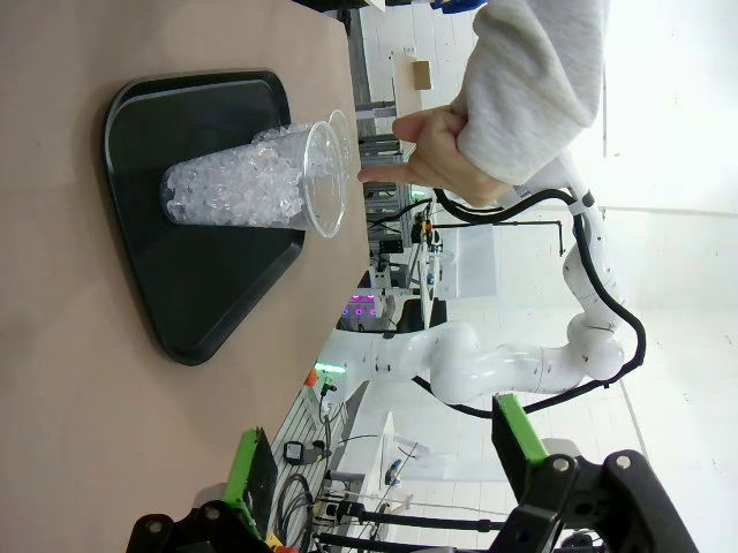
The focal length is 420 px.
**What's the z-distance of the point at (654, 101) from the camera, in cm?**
approx. 306.8 cm

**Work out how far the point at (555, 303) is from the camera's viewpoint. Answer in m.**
approx. 4.394 m

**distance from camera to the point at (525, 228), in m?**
approx. 4.103 m

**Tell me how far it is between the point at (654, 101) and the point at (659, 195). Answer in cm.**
approx. 96.5 cm

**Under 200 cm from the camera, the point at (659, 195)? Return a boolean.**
false

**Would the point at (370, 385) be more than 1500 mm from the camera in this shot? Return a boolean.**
true

